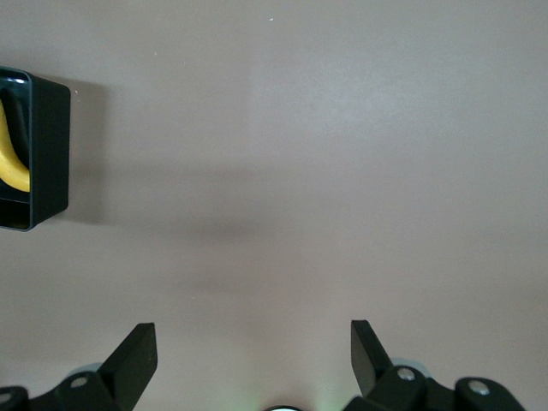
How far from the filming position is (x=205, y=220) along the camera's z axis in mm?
606

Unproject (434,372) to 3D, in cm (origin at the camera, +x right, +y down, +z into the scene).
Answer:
(31.6, 33.0, 65.5)

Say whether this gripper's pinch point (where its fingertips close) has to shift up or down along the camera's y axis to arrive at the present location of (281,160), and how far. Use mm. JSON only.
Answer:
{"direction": "up", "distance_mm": 140}

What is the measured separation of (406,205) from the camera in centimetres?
58.3

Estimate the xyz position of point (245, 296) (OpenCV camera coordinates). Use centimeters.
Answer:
(-5.9, 17.3, 63.7)

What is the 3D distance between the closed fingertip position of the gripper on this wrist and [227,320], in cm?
52.1

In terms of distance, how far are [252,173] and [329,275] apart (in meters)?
0.237

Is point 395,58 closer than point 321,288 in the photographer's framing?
Yes

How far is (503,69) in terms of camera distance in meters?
0.526

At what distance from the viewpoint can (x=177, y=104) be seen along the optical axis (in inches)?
22.10

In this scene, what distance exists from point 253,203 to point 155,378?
0.437m

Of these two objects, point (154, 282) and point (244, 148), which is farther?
point (154, 282)

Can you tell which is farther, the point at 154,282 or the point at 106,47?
the point at 154,282

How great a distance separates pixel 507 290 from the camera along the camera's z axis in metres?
0.610

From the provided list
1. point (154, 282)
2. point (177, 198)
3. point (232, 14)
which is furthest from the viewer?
point (154, 282)

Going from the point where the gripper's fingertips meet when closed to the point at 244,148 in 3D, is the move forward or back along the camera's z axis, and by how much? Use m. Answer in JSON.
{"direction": "forward", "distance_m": 0.410}

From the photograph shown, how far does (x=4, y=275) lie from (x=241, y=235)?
48.4 cm

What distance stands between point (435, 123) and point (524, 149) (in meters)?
0.158

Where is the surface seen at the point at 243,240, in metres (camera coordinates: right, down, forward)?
(-0.060, 0.061, 0.611)

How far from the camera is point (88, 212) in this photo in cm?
61.3

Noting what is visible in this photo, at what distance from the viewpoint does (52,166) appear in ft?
1.778

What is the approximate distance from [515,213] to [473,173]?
10.9 centimetres

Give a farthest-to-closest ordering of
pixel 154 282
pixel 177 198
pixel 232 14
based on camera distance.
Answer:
pixel 154 282 > pixel 177 198 > pixel 232 14

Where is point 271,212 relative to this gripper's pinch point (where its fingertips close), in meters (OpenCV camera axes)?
(0.001, -0.049, 0.433)

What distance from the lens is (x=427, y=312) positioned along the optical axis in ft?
2.056

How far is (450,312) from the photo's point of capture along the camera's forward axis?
624 mm

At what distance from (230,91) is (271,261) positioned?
1.017 ft
